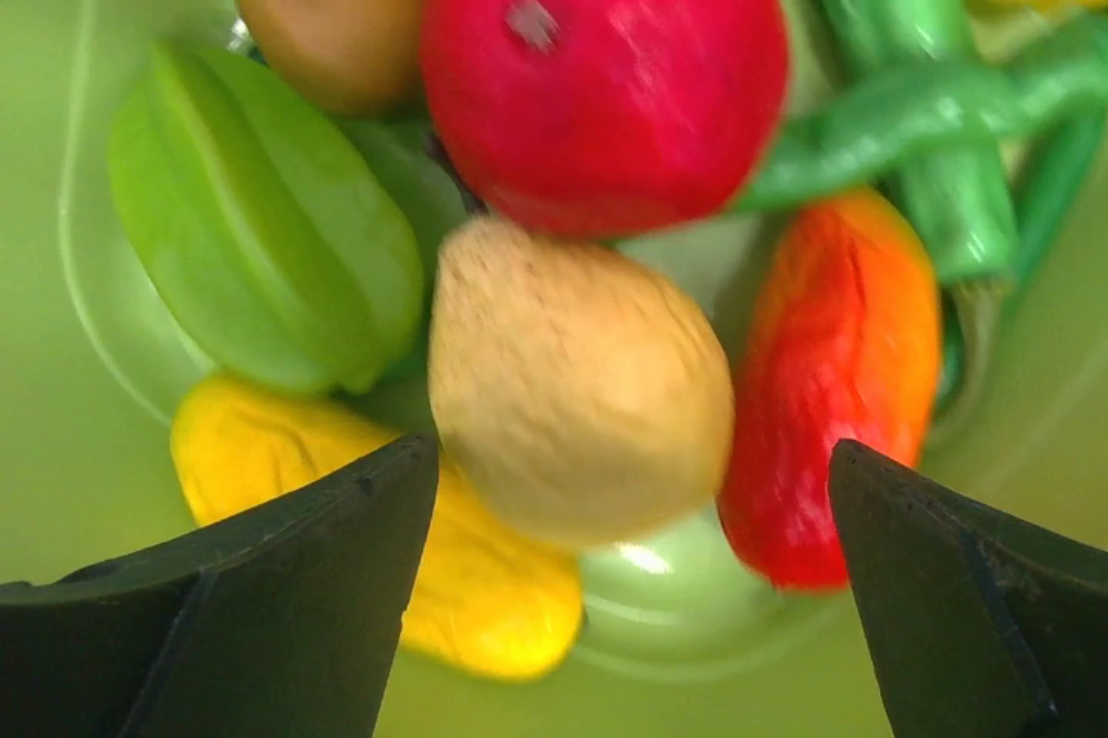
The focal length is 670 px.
[INFO] the green starfruit width (real): 6cm
[INFO] the green starfruit len: 9cm
[INFO] camera-nearest of the green starfruit and the red round fruit: The red round fruit
[INFO] measured distance the tan potato-like food at pixel column 577, row 400 to the red-orange pepper at pixel column 839, row 369: 7cm
[INFO] the red-orange pepper z distance from camera: 16cm
